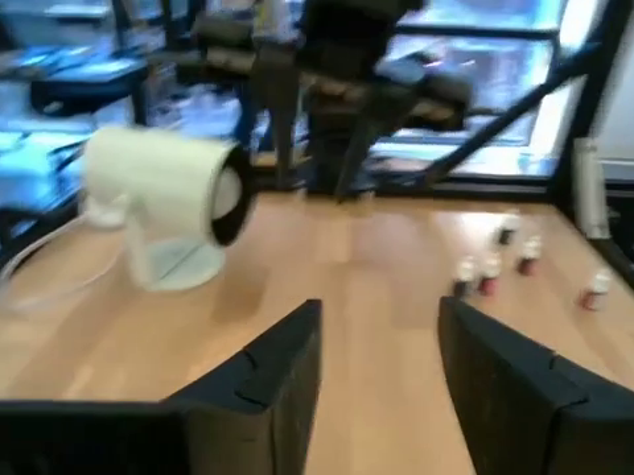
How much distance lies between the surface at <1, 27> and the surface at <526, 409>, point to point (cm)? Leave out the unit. 252.2
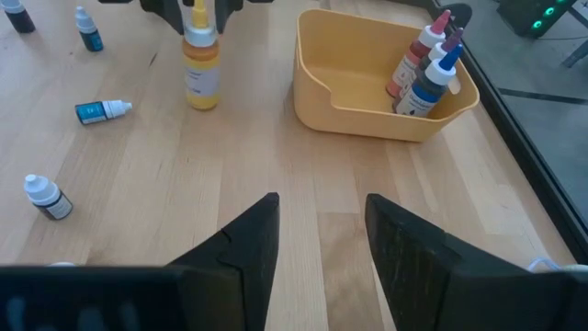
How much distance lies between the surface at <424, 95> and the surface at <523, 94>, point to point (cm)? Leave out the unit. 263.5
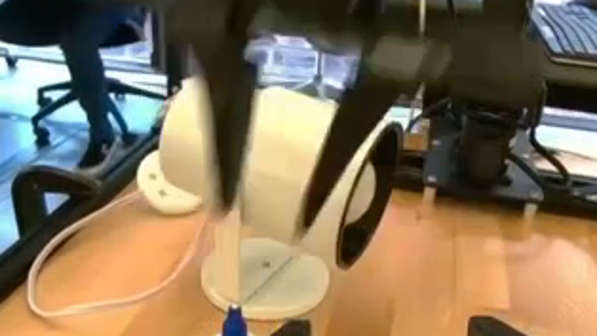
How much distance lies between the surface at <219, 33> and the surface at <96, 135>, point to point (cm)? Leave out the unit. 254.7
